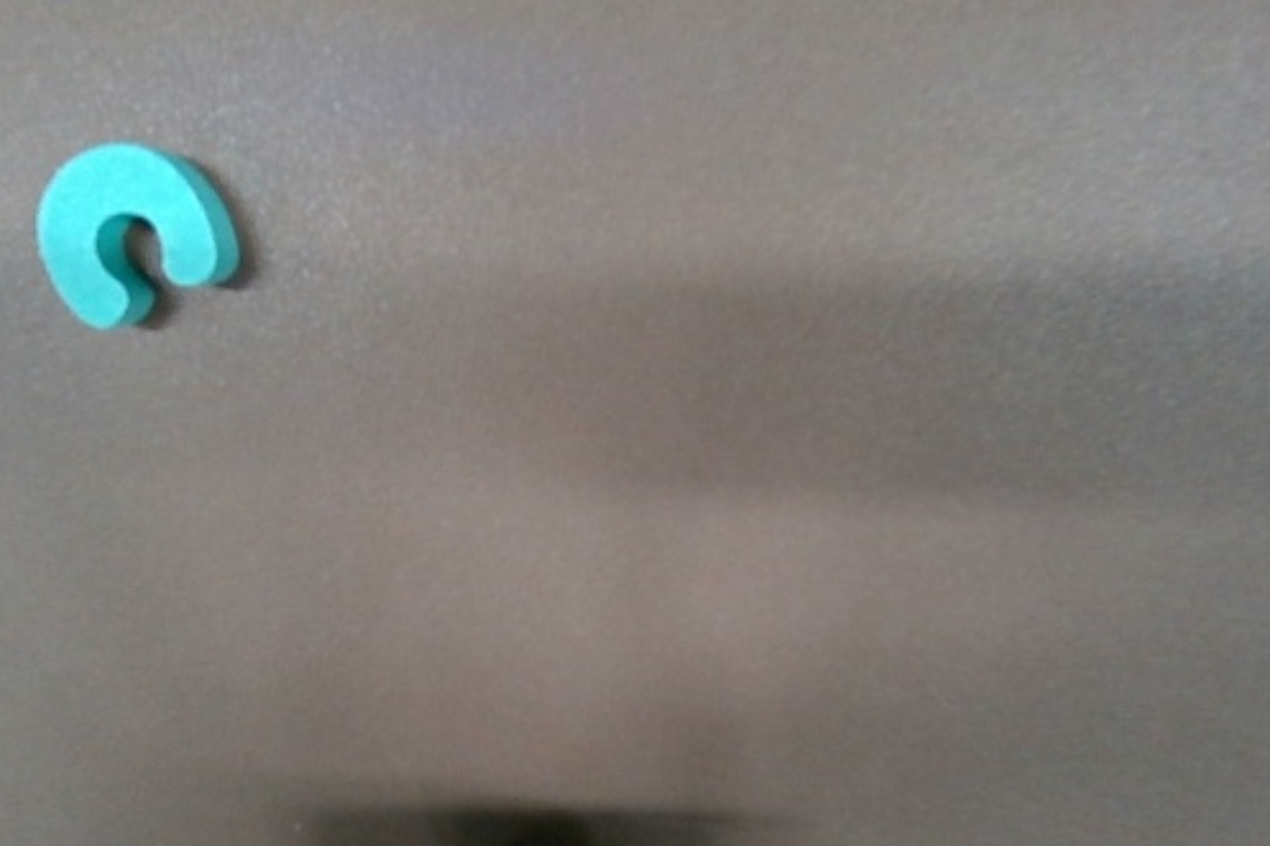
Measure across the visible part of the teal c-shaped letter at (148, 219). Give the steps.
Real span ~ 2.6 cm
Edge pixels: (47, 268), (216, 188)
Apparent span = sqrt((216 - 47)**2 + (268 - 188)**2) = 187 px
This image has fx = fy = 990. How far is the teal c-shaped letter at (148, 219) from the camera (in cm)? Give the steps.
Distance from the camera = focal length * real span / apparent span = 990 * 2.6 / 187 = 13.8 cm
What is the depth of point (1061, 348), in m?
0.134
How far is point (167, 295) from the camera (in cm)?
14.1
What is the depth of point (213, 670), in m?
0.156
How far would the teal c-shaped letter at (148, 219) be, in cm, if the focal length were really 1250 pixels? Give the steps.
Distance from the camera = focal length * real span / apparent span = 1250 * 2.6 / 187 = 17.4 cm
